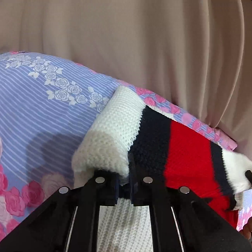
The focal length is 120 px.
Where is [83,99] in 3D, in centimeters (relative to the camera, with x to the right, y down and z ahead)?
(-7.9, -4.9, 21.1)

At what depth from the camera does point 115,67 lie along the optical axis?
0.962ft

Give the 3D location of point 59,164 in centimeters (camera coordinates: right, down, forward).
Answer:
(-8.7, 5.1, 13.5)

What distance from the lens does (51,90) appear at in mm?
190

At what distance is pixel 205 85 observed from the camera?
25.1 centimetres

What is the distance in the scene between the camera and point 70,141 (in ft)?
0.520

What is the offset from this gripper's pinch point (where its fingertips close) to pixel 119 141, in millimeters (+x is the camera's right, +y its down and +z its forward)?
(-3, -21, -12)

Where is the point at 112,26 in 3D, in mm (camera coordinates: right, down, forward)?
(-30, -231, 204)

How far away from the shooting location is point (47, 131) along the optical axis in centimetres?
14.9

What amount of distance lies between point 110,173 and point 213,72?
1.008ft

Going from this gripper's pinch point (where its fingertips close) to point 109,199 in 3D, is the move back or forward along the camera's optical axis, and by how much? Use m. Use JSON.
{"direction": "back", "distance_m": 0.064}

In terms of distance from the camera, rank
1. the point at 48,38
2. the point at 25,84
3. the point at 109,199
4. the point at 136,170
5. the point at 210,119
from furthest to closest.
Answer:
the point at 210,119
the point at 48,38
the point at 25,84
the point at 136,170
the point at 109,199

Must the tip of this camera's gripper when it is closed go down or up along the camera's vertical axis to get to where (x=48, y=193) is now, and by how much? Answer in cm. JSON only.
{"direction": "down", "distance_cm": 4.7}

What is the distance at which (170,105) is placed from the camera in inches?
13.05

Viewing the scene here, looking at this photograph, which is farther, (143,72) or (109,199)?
(143,72)

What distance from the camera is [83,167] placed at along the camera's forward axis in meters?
0.096

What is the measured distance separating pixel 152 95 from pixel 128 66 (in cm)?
10.6

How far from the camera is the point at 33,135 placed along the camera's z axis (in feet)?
0.441

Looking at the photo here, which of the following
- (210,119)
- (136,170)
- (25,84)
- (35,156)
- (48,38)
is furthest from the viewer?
(210,119)

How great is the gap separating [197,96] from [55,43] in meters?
0.423

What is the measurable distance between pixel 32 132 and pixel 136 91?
264mm

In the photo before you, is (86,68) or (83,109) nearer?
(83,109)

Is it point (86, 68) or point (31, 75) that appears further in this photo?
point (86, 68)

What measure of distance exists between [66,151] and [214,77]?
0.349m

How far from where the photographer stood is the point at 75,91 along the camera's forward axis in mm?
213

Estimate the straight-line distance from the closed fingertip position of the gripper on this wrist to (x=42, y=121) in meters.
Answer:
0.136

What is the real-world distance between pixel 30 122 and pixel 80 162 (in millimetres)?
121
